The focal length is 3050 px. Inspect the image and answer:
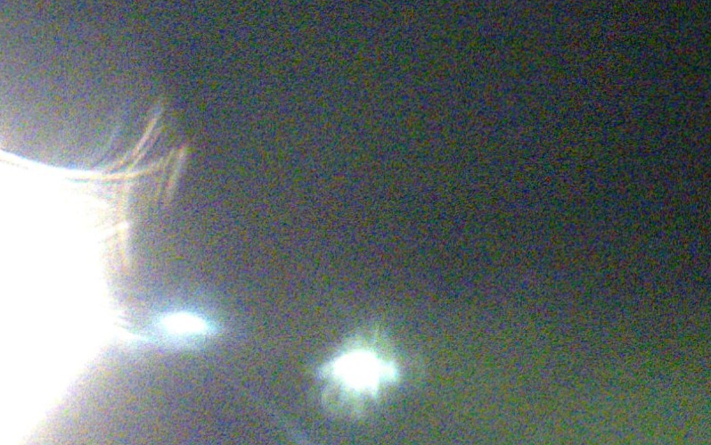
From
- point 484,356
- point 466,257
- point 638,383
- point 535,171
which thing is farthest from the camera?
point 535,171

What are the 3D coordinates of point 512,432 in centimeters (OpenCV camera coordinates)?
(149, 197, 2892)

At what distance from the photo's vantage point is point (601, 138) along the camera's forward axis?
137 ft

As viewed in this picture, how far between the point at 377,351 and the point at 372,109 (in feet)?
128

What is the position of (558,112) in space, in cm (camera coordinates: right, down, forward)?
(315, -170, 4784)

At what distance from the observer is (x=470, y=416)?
31959mm

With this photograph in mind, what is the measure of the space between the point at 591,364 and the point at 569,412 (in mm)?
3362

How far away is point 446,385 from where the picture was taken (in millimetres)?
36485

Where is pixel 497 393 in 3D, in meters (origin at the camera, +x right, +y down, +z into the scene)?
(1.55, 1.85, 33.30)

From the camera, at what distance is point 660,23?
35127 mm

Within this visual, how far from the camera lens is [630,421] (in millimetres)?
25405

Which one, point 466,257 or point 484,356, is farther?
point 466,257

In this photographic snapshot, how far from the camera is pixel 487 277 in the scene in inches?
1808

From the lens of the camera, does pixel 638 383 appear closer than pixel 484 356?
Yes

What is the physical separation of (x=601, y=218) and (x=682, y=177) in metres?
1.48

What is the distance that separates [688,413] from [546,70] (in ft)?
70.1

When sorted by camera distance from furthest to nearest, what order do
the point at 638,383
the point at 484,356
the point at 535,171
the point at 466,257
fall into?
the point at 535,171
the point at 466,257
the point at 484,356
the point at 638,383

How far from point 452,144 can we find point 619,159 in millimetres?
19274

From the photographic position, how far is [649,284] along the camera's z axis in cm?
3243

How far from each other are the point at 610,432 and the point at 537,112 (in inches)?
901

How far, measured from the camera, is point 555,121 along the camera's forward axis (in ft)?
157

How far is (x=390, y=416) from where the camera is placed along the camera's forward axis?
32.1m
